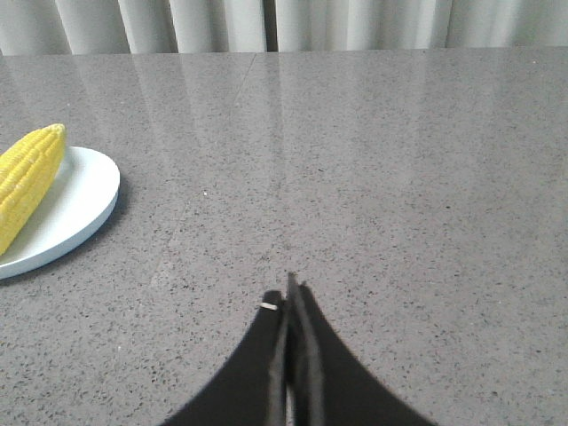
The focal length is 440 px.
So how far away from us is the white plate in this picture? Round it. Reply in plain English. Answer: The range from the camera to the white plate is 0.42 meters.
